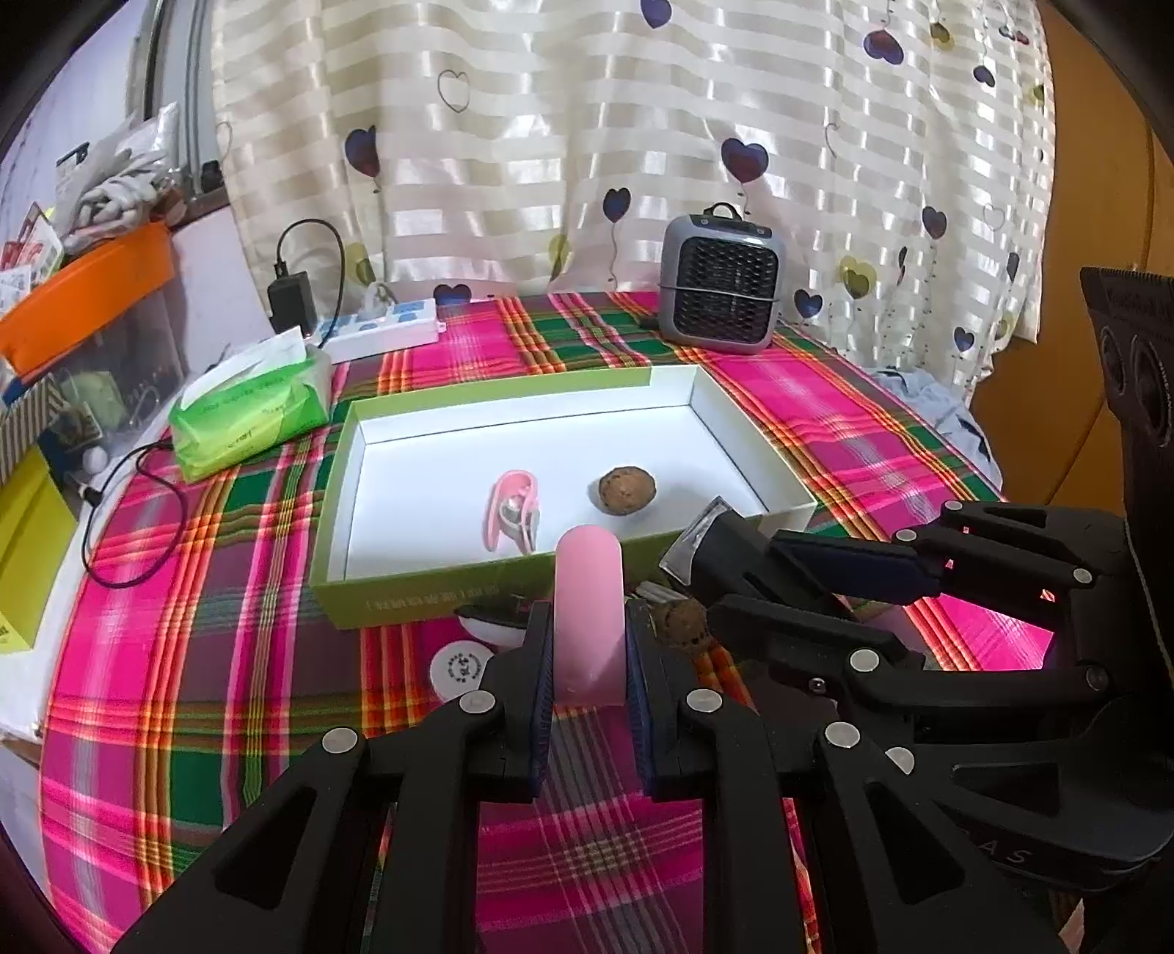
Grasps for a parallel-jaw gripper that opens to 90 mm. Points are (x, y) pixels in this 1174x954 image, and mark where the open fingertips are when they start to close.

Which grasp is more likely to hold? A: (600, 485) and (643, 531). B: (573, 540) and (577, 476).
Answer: A

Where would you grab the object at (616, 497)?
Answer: [[564, 506], [682, 499]]

